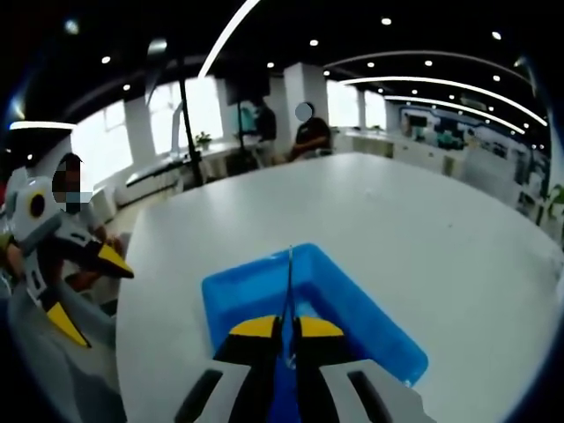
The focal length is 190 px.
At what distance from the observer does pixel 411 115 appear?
3.46m

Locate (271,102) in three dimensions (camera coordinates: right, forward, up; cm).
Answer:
(-30.2, 360.6, 281.1)

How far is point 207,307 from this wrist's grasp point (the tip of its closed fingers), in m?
0.07

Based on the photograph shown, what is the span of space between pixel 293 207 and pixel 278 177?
0.25 metres

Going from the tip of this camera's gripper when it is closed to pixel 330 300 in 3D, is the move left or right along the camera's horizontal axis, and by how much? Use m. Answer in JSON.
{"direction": "right", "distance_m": 0.044}

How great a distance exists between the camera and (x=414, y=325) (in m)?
0.14

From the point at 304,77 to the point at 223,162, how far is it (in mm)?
2363

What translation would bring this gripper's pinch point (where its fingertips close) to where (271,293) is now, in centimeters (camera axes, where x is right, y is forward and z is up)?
(-1.9, 7.9, -1.6)

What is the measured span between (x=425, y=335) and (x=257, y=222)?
33.3 cm

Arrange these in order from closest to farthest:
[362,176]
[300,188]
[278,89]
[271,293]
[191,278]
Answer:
1. [271,293]
2. [191,278]
3. [300,188]
4. [362,176]
5. [278,89]

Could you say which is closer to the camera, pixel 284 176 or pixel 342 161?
pixel 284 176

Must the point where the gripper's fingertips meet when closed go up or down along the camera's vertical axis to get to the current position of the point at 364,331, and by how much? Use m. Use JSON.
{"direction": "down", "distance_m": 0.031}

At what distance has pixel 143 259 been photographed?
0.28 m

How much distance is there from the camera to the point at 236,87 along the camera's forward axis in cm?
140.6

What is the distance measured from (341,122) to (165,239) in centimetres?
515.2

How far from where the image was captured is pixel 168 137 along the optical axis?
9.807 feet

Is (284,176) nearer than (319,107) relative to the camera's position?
Yes

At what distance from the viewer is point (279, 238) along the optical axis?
311 millimetres

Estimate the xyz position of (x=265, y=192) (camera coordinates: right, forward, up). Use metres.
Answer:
(-0.053, 0.505, 0.089)

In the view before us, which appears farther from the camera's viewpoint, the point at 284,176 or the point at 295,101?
the point at 295,101

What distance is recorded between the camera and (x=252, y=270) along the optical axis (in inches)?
7.20

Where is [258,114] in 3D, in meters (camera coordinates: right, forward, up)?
(-0.288, 1.764, 1.213)

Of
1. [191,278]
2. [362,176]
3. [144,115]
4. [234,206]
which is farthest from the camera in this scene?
[144,115]

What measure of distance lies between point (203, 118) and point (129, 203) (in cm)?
246.8

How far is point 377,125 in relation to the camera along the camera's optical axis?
434.5cm

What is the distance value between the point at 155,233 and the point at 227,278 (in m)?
0.31

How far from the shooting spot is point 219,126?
340.7cm
